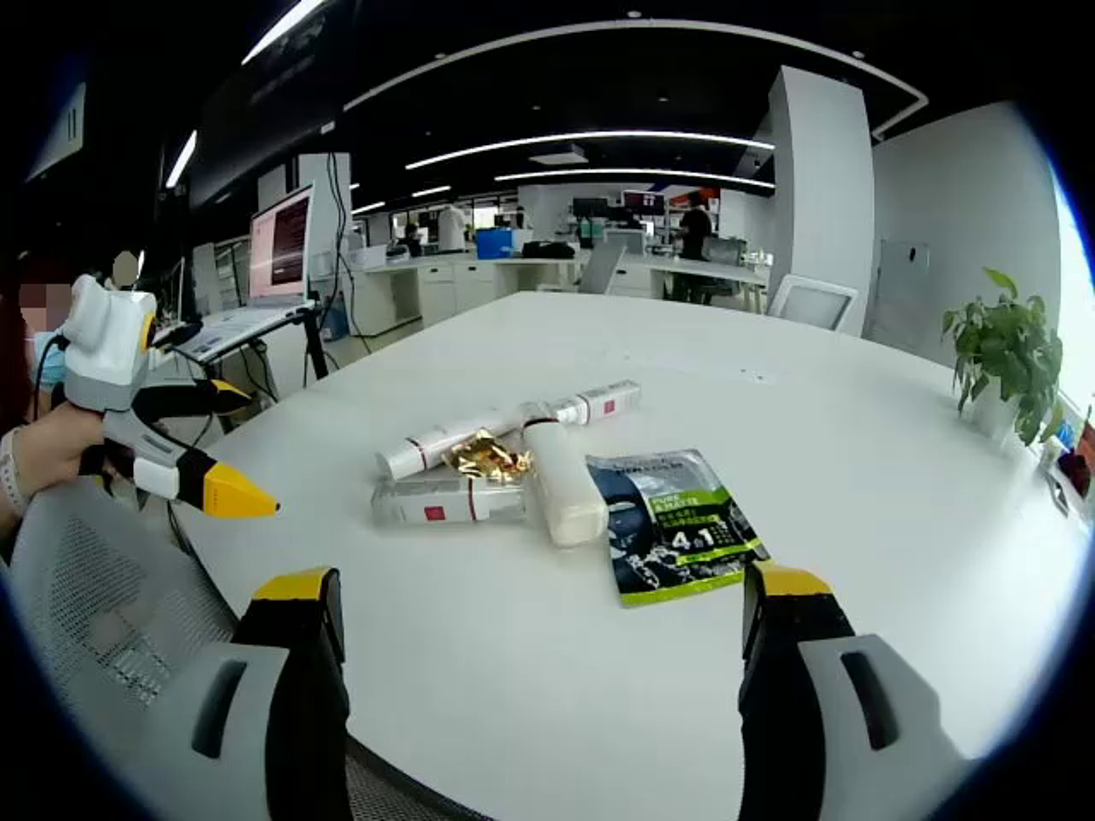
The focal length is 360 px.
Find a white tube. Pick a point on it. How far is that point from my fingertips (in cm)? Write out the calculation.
Where the fingertips would meet: at (572, 558), depth ≈ 12.8 cm
White tube: at (575, 512), depth ≈ 23.3 cm
Ahead = object depth - fingertip depth = 23.3 - 12.8 = 10.5 cm
Right of the fingertips ≈ 1.1 cm
Down from the fingertips ≈ 1.2 cm
Straight-line distance = √(ahead² + right² + down²) = √(10.5² + 1.1² + 1.2²) = 10.6 cm
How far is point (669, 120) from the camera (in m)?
3.347
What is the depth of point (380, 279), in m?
3.261
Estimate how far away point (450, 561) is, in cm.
23.8
